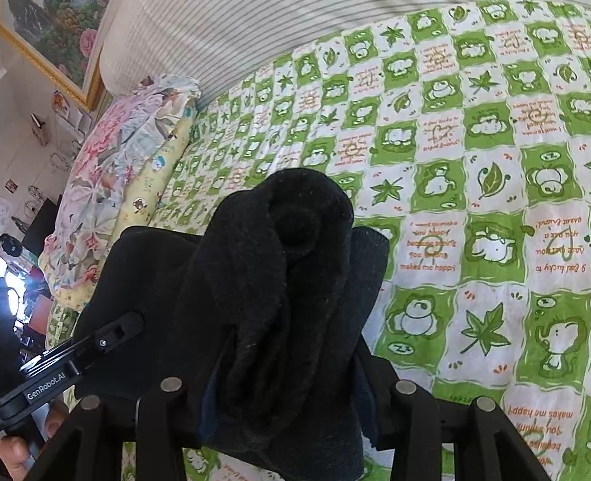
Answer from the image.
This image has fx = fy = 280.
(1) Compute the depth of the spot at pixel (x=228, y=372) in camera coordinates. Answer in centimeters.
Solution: Maybe 9 centimeters.
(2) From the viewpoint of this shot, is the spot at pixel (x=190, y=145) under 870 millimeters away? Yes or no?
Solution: yes
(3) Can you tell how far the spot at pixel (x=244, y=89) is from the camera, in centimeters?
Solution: About 40 centimeters from the camera.
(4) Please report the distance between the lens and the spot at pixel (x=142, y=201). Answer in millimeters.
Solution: Somewhere near 467 millimeters.
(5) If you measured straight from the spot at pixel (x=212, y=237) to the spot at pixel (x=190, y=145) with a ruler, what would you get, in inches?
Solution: ~20 inches
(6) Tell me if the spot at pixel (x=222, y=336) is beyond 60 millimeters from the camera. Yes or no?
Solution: yes
